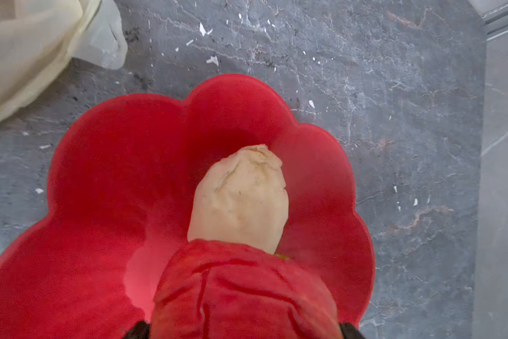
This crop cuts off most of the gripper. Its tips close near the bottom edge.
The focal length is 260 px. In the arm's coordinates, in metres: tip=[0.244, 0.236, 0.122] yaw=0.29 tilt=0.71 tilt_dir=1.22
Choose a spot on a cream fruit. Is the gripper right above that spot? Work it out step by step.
Cream fruit: at (243, 197)
Where the gripper would land: (242, 333)
Gap right in the picture ≈ 0.023 m
Gap up in the picture ≈ 0.047 m
Picture right, in the arm's axes = (cos(yaw), sin(yaw)) = (cos(0.29), sin(0.29)) = (0.958, 0.286)
Picture up, in the arm's axes = (-sin(yaw), cos(yaw)) = (-0.286, 0.958)
Move = gap right × picture right + gap up × picture up = 0.023 × (0.958, 0.286) + 0.047 × (-0.286, 0.958) = (0.009, 0.052) m
Target = tip + move = (0.244, 0.236) + (0.009, 0.052) = (0.253, 0.288) m
Distance to move = √(0.009² + 0.052²) = 0.053 m
Lined up (within 0.02 m)? 0.053 ≥ 0.02, so no
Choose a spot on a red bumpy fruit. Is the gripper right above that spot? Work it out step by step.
Red bumpy fruit: at (243, 334)
Where the gripper would land: (242, 333)
Gap right in the picture ≈ -0.010 m
Gap up in the picture ≈ 0.009 m
Picture right, in the arm's axes = (cos(yaw), sin(yaw)) = (cos(0.29), sin(0.29)) = (0.958, 0.286)
Picture up, in the arm's axes = (-sin(yaw), cos(yaw)) = (-0.286, 0.958)
Move = gap right × picture right + gap up × picture up = -0.010 × (0.958, 0.286) + 0.009 × (-0.286, 0.958) = (-0.012, 0.006) m
Target = tip + move = (0.244, 0.236) + (-0.012, 0.006) = (0.232, 0.242) m
Distance to move = √((-0.012)² + 0.006²) = 0.013 m
Lined up (within 0.02 m)? 0.013 < 0.02, so yes
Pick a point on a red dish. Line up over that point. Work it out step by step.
Red dish: at (70, 233)
Where the gripper would land: (242, 333)
Gap right in the picture ≈ -0.061 m
Gap up in the picture ≈ 0.030 m
Picture right, in the arm's axes = (cos(yaw), sin(yaw)) = (cos(0.29), sin(0.29)) = (0.958, 0.286)
Picture up, in the arm's axes = (-sin(yaw), cos(yaw)) = (-0.286, 0.958)
Move = gap right × picture right + gap up × picture up = -0.061 × (0.958, 0.286) + 0.030 × (-0.286, 0.958) = (-0.067, 0.011) m
Target = tip + move = (0.244, 0.236) + (-0.067, 0.011) = (0.177, 0.247) m
Distance to move = √((-0.067)² + 0.011²) = 0.068 m
Lined up before the move (within 0.02 m)? 0.068 ≥ 0.02, so no
